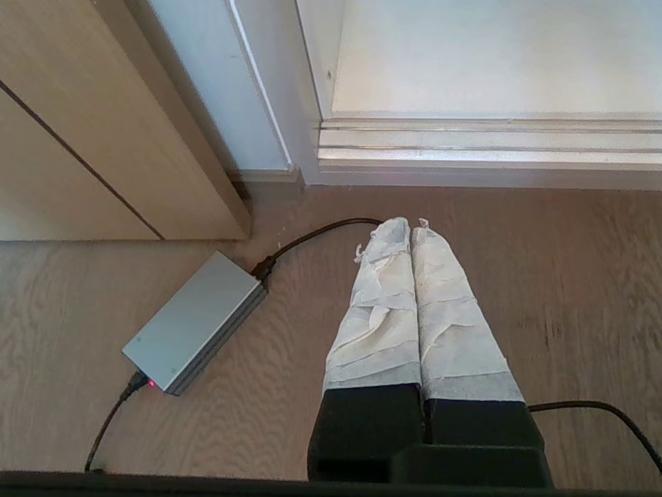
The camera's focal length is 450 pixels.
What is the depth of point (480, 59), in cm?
87.8
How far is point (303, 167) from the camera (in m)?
0.815
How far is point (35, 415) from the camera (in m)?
0.716
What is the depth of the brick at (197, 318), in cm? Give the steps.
Physical size: about 21.4 cm
Edge pixels: (147, 377), (241, 268)
Size in the image = sqrt((241 - 147)^2 + (377 - 268)^2) = 144 px
Depth = focal length * physical size / size in the image = 450 * 21.4 / 144 = 66.9 cm
